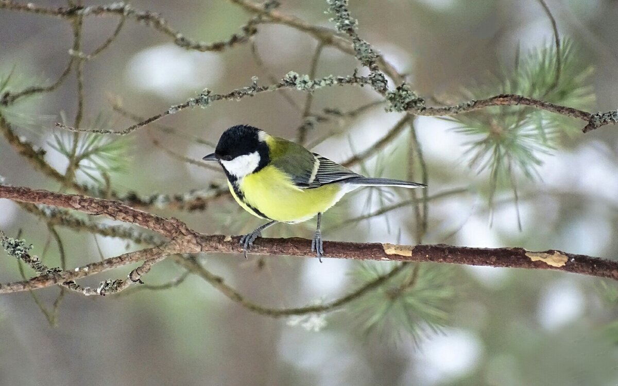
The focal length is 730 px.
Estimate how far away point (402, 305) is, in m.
0.51
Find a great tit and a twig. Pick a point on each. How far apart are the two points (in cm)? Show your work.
Great tit: pixel (285, 180), depth: about 48.4 cm
Twig: pixel (238, 93), depth: about 37.1 cm
Offset across the image: about 4.7 cm
Depth offset = 48.4 - 37.1 = 11.3 cm
Straight-line distance = sqrt(offset across the image^2 + depth offset^2) = sqrt(4.7^2 + 11.3^2) = 12.2 cm
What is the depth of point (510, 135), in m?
0.47
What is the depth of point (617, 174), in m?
0.61
